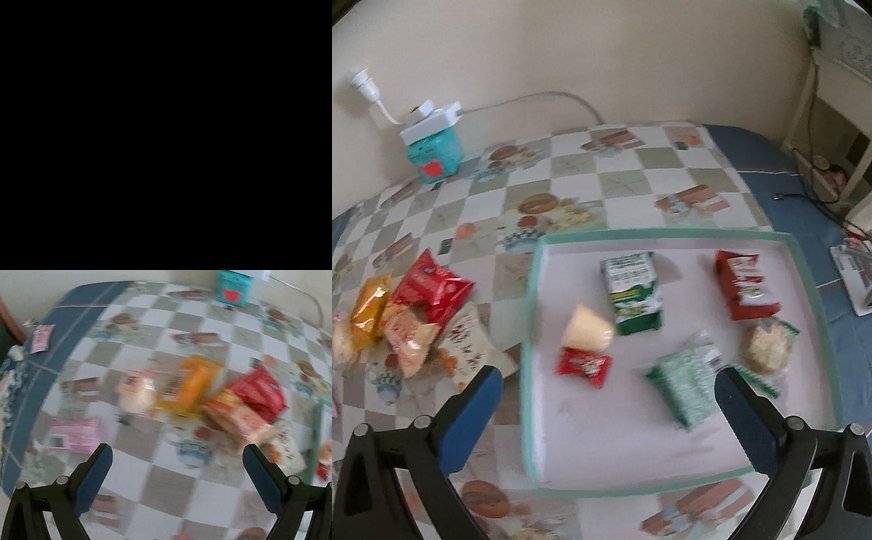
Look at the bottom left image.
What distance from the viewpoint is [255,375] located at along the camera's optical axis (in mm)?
215

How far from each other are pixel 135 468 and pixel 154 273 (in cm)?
49.9

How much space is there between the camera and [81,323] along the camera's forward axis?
35.2 centimetres

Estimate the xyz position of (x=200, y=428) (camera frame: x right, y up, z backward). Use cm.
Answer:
(4.9, -3.4, -23.3)

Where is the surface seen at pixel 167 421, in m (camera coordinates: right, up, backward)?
(0.003, -0.024, -0.242)

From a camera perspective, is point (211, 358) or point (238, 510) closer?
point (238, 510)

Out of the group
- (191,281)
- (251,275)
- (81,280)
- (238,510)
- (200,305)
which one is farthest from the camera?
(81,280)

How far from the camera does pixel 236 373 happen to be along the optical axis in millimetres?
261

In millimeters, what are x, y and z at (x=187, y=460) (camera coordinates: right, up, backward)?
(29, -76, -218)

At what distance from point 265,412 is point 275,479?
0.17 meters

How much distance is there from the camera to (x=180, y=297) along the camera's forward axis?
1.170 ft

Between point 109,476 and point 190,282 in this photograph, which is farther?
point 190,282

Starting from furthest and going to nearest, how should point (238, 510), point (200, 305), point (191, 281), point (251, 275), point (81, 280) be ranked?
point (81, 280)
point (191, 281)
point (200, 305)
point (251, 275)
point (238, 510)

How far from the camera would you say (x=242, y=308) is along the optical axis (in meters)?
0.33

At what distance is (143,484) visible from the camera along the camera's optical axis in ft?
0.69

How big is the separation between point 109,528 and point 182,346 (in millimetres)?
327

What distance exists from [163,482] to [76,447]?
13.0cm

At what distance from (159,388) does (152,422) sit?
0.05 m

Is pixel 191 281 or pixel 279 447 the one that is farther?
pixel 191 281

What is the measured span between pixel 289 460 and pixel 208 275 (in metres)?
0.46

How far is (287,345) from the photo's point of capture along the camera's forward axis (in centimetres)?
27.8

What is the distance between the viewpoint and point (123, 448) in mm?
232

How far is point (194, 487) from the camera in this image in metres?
0.20
